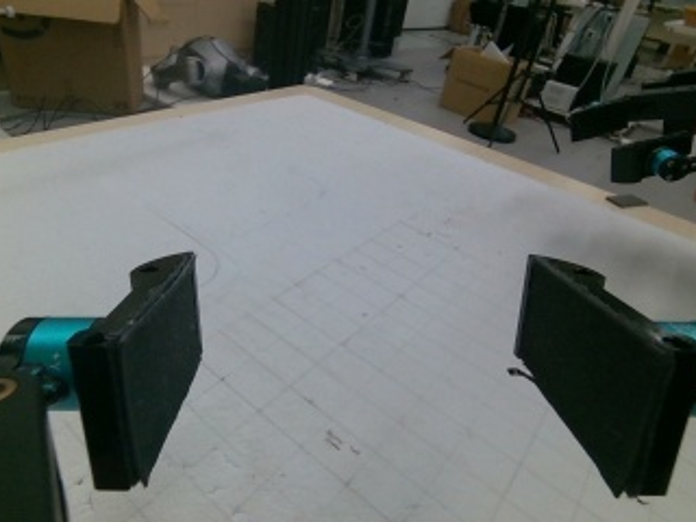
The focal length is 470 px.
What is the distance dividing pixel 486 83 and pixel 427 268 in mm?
2824

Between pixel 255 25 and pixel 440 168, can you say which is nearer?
pixel 440 168

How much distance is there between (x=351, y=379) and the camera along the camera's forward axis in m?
0.226

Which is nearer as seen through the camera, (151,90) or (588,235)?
(588,235)

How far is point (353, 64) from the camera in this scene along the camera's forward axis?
3.410 meters

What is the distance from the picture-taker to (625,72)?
3.234 m

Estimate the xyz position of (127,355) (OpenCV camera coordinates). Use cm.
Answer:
(-3.2, 1.4, 6.6)

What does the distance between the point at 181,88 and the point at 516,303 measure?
254.1cm

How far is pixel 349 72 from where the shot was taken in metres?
3.394

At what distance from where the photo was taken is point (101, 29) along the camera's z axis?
6.228 feet

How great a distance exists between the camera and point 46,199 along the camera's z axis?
0.305 meters

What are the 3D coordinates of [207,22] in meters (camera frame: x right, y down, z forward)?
(-0.834, -1.416, 2.739)

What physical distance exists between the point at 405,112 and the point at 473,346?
275.1cm

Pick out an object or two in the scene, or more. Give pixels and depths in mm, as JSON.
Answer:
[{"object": "white gridded mat", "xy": [331, 259], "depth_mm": 306}]

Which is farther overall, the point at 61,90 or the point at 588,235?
the point at 61,90

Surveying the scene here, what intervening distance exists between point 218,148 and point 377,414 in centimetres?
29.8

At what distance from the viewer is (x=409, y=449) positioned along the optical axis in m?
0.201

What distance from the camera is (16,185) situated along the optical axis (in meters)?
0.312
